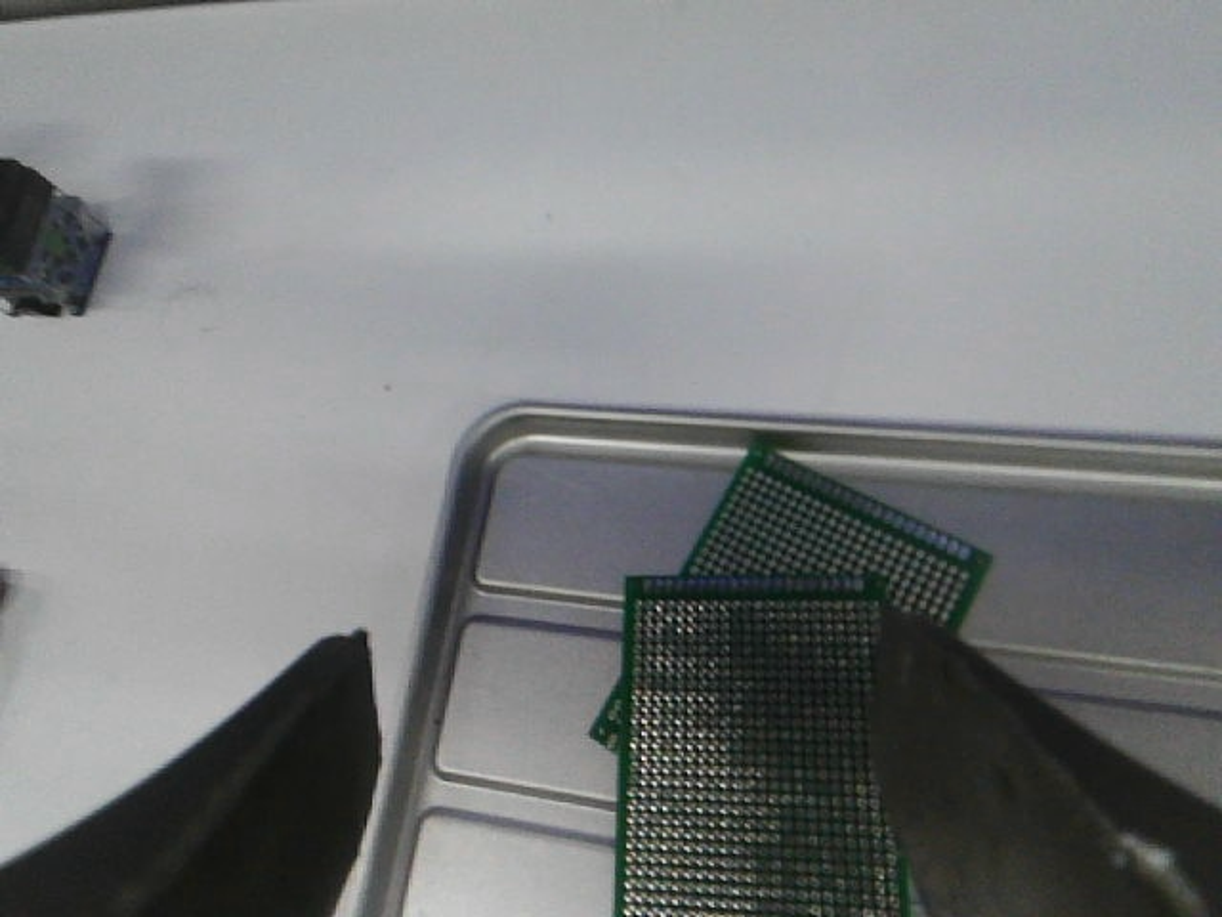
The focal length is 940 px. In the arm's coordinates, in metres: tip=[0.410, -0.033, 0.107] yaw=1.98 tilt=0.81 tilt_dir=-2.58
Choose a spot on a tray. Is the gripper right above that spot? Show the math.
Tray: at (569, 501)
Where the gripper would land: (700, 774)
Offset right in the picture ≈ -0.029 m
Offset up in the picture ≈ 0.066 m
Picture right, in the arm's axes = (cos(yaw), sin(yaw)) = (cos(1.98), sin(1.98)) = (-0.398, 0.917)
Picture up, in the arm's axes = (-sin(yaw), cos(yaw)) = (-0.917, -0.398)
Move = offset right × picture right + offset up × picture up = -0.029 × (-0.398, 0.917) + 0.066 × (-0.917, -0.398) = (-0.049, -0.053) m
Goal = tip + move = (0.410, -0.033) + (-0.049, -0.053) = (0.361, -0.086) m
Distance to move = √((-0.049)² + (-0.053)²) = 0.072 m
Lined up (within 0.02 m)? 0.072 ≥ 0.02, so no
